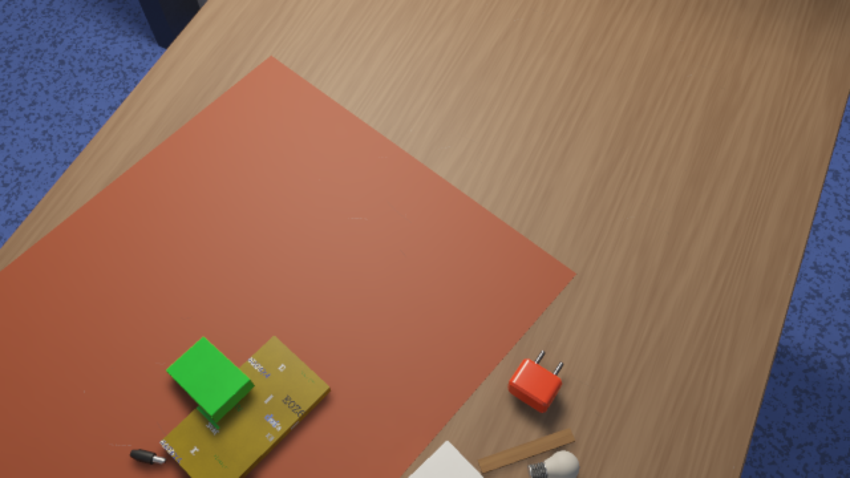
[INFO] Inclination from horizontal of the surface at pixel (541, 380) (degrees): 0
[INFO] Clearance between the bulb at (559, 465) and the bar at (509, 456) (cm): 0.8
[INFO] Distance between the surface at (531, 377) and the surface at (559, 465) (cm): 7.7
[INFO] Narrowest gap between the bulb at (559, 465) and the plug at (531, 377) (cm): 3.8
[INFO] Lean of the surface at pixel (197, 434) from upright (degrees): 90
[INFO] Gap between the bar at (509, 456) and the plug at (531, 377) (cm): 1.9
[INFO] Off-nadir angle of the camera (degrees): 29
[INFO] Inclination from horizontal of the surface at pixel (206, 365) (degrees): 14
